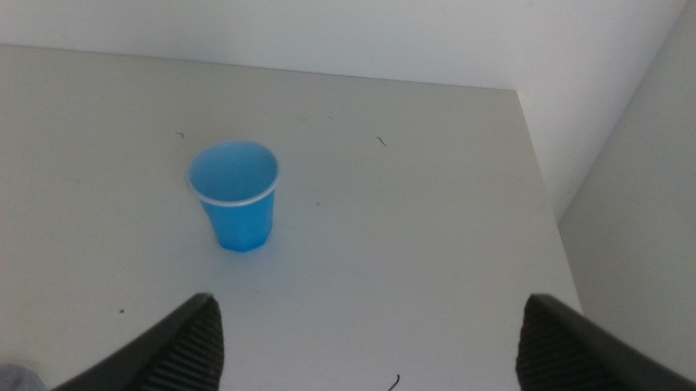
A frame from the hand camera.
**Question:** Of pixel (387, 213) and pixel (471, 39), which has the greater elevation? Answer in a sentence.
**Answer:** Pixel (471, 39) is higher.

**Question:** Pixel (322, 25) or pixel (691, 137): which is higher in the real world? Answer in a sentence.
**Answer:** Pixel (322, 25) is higher.

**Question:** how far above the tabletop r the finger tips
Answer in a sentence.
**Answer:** I'd estimate 251 millimeters.

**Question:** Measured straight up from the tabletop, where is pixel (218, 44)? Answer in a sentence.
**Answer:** It's 29 millimeters up.

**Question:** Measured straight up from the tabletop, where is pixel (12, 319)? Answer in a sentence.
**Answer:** Its height is 0 millimeters.

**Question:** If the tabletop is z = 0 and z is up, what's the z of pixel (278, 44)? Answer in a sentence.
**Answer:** It's 36 millimeters up.

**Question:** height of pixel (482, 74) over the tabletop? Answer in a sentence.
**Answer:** It's 19 millimeters up.

